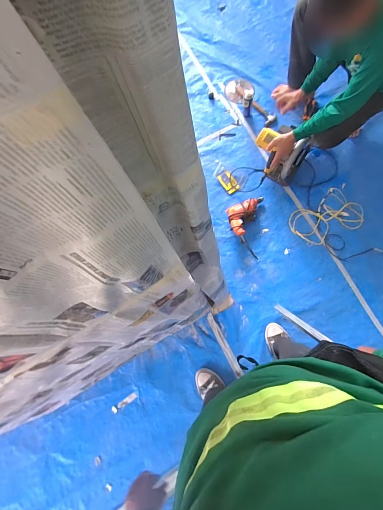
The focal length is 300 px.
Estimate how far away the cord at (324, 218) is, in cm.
149.9
